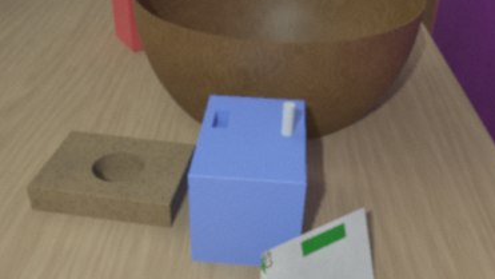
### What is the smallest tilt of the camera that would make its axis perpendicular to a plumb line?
32°

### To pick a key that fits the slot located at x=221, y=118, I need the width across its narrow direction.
0.4 inches

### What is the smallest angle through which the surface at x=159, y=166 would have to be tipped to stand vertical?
90°

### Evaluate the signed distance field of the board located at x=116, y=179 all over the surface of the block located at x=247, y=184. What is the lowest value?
0.5 inches

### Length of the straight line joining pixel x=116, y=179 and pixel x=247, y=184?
5.0 inches

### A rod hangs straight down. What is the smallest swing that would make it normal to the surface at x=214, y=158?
0°

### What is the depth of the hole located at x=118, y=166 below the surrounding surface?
0.5 inches

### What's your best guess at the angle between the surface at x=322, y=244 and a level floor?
68°

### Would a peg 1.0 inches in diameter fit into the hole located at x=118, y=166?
Yes

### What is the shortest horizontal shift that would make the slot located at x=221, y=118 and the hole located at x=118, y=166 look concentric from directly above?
2.8 inches

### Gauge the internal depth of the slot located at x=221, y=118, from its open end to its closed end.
0.3 inches

